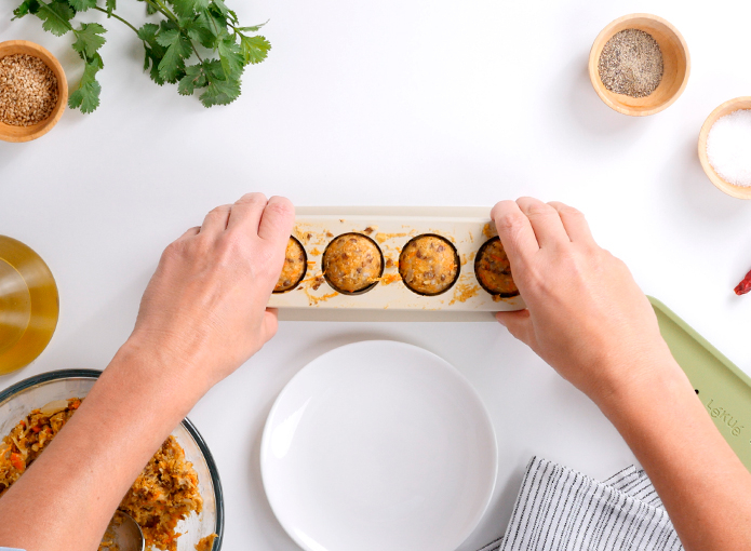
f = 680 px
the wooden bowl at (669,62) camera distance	0.477 metres
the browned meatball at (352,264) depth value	0.430 metres
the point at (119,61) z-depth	0.493 metres
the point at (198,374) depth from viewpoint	0.383 metres
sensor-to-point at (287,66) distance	0.494 metres
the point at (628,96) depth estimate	0.478 metres
